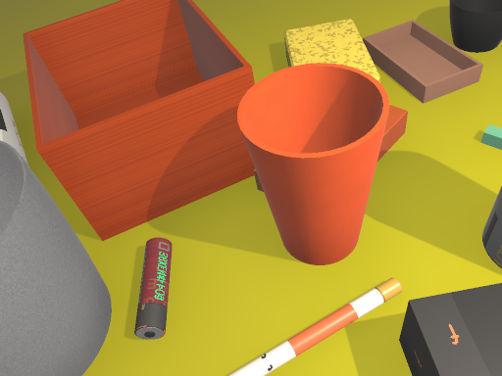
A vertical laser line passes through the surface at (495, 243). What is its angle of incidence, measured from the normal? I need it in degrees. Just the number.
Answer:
90
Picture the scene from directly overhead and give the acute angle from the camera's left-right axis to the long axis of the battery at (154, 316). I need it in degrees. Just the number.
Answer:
87
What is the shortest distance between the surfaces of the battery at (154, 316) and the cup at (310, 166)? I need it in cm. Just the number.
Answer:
7.5
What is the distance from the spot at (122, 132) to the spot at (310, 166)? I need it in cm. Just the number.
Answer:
13.3
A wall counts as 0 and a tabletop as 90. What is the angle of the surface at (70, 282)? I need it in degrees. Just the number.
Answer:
4
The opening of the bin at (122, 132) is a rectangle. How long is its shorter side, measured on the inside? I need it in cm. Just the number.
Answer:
13.4
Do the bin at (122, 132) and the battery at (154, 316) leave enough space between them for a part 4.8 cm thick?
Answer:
No.
